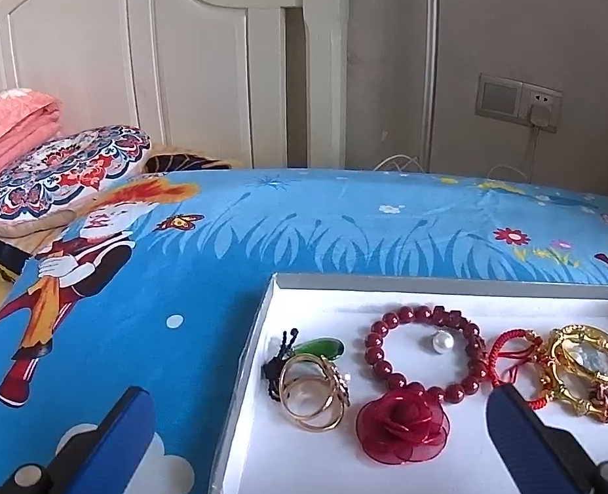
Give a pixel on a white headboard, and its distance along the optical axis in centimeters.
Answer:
(166, 42), 80.3 centimeters

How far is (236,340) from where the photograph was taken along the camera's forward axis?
26.1 centimetres

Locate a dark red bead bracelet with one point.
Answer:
[423, 350]

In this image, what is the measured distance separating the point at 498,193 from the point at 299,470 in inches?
15.41

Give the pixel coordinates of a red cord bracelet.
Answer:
[515,363]

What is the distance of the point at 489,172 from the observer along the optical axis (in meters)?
0.772

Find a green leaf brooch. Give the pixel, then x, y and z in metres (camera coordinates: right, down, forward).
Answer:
[325, 348], at (0.013, 0.062, 0.241)

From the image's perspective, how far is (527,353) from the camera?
0.229 m

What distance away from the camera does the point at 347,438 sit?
0.637 feet

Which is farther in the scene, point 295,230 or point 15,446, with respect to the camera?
point 295,230

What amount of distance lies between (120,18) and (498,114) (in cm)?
88.5

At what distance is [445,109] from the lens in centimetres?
74.1

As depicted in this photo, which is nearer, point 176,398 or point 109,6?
point 176,398

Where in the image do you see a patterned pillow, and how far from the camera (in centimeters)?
(67, 168), 60.0 centimeters

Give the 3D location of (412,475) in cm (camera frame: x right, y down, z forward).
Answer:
(5.3, 11.3, 17.3)

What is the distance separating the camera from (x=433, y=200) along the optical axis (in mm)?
424

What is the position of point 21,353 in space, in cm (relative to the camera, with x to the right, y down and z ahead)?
(-21.9, 7.7, 24.9)

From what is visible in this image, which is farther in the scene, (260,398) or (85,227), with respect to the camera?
(85,227)

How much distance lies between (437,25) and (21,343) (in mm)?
725

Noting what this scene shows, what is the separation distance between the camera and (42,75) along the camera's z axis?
954mm

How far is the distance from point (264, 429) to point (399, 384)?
0.079m

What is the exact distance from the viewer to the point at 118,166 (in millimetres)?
634
